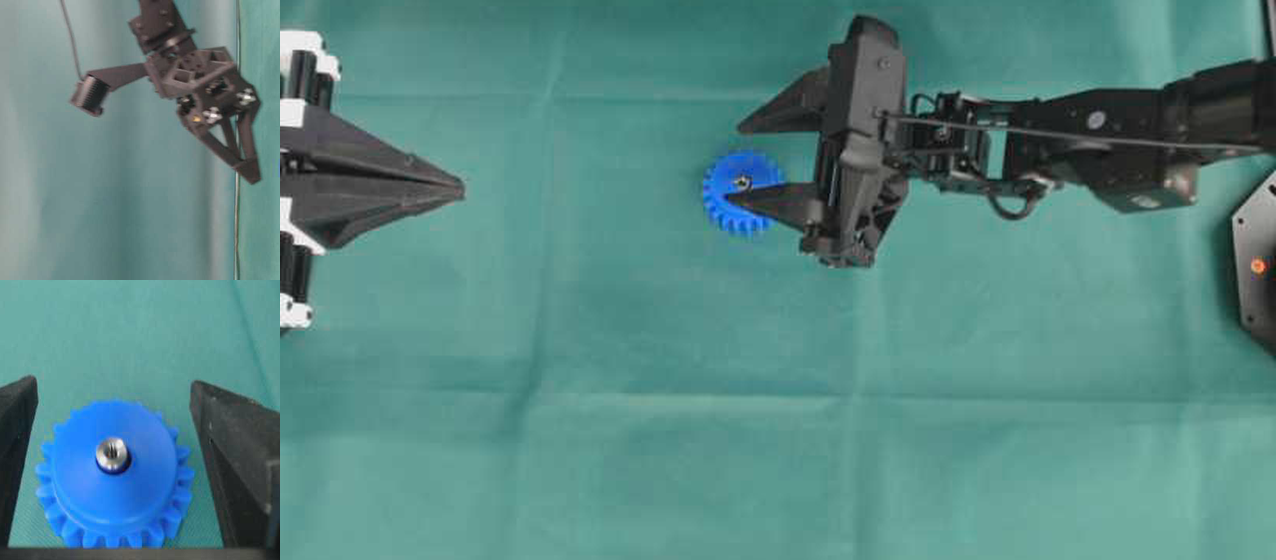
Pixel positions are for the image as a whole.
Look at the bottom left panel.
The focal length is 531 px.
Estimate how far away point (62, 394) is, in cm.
26.4
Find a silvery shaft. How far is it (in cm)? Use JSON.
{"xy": [112, 454], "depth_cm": 20.0}
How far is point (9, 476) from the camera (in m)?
0.130
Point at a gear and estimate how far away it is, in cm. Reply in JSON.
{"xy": [114, 502], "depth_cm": 19.4}
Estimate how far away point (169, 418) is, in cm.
25.7
